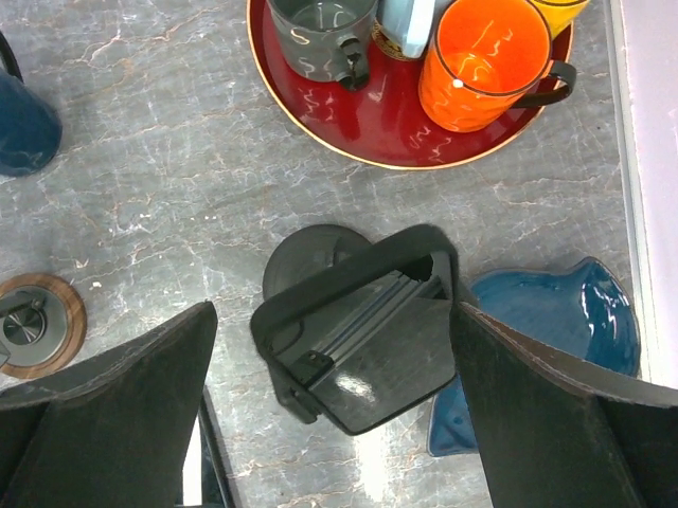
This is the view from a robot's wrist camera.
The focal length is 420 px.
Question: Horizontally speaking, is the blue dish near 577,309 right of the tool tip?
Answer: Yes.

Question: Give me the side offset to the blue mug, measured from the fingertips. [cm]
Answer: 25.5 centimeters to the left.

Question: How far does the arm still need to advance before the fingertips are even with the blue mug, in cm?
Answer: Around 22.8 centimeters.

